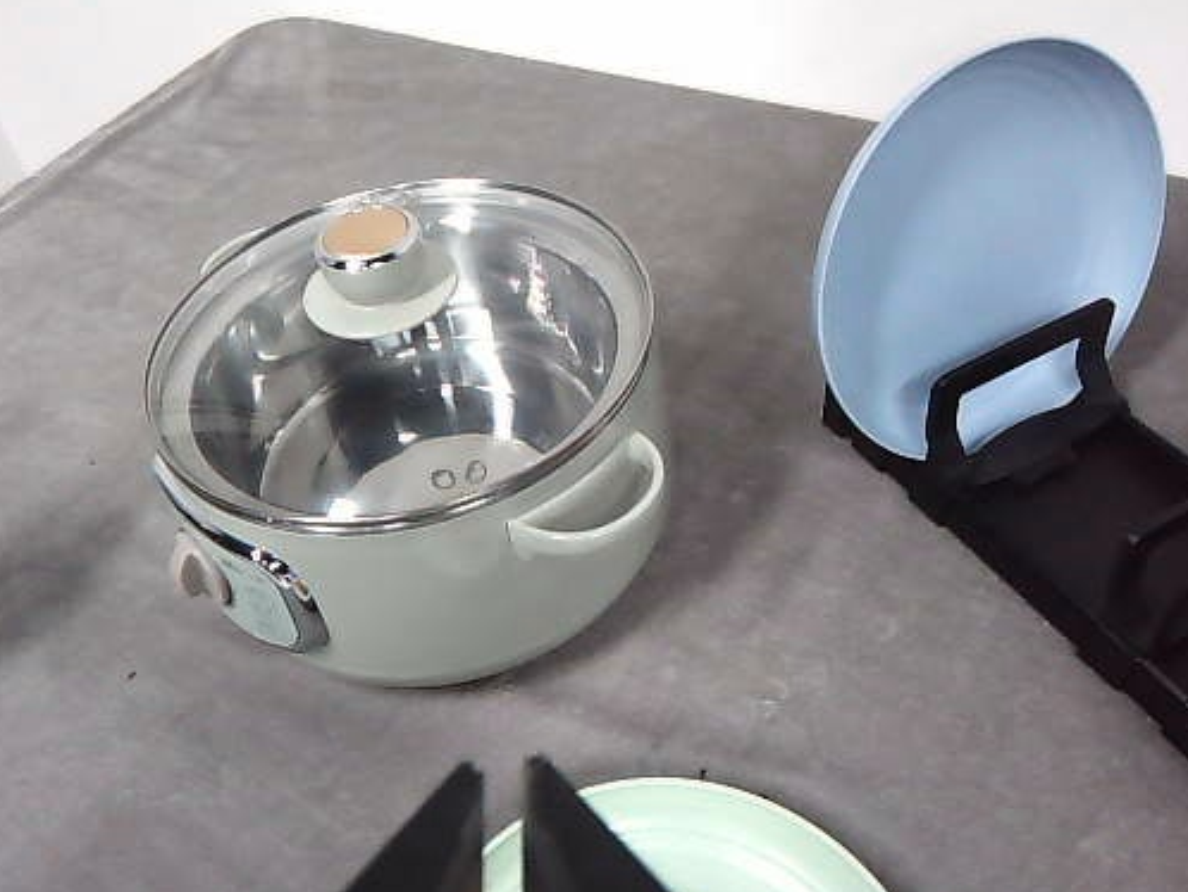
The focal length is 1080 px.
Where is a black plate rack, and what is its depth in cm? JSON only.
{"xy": [1160, 590], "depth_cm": 48.8}
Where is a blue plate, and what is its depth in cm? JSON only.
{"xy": [995, 206], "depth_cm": 52.9}
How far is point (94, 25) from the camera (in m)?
1.264
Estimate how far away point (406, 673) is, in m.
0.502
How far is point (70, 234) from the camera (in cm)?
86.5
